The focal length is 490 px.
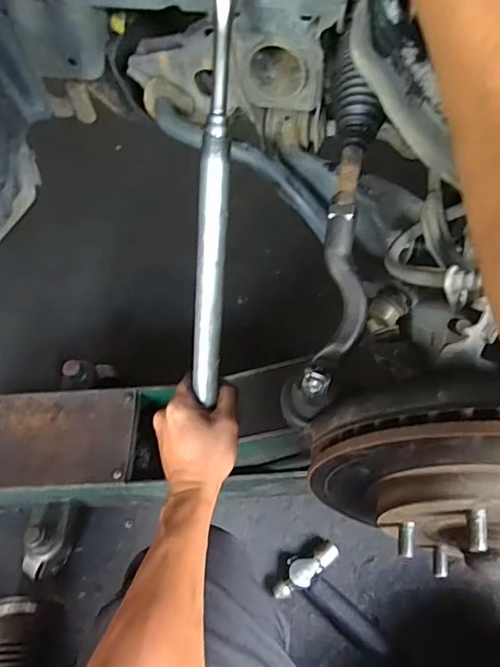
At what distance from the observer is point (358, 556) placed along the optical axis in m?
0.771

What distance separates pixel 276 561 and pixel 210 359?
1.466 ft

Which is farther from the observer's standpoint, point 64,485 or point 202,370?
point 64,485

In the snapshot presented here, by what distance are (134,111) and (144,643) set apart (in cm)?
58.6

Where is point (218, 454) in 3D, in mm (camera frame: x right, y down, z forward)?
(-29, 118, 484)

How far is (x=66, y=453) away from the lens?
2.525 ft

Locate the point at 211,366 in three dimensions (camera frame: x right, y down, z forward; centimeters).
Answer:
(-3.7, 3.3, 49.2)

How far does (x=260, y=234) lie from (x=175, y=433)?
0.756m

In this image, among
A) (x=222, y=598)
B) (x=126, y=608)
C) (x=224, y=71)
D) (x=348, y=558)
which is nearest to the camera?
(x=126, y=608)

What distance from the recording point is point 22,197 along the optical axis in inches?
19.39

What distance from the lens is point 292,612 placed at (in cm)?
73.0

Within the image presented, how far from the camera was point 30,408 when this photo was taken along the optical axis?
81.4 centimetres

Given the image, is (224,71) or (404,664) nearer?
(224,71)

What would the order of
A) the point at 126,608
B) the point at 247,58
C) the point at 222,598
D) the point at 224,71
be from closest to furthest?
the point at 126,608
the point at 224,71
the point at 222,598
the point at 247,58

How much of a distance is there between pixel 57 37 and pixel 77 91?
0.062 metres

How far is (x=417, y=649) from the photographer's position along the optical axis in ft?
2.195

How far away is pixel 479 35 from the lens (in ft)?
0.523

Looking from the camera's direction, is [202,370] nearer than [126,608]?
No

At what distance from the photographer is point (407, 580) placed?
73.3 centimetres

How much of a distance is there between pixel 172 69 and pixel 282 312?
26.69 inches

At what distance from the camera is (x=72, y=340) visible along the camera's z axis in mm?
1050

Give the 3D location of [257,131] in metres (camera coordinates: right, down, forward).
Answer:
(0.011, -0.252, 0.621)

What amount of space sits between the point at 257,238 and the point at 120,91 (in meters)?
0.557
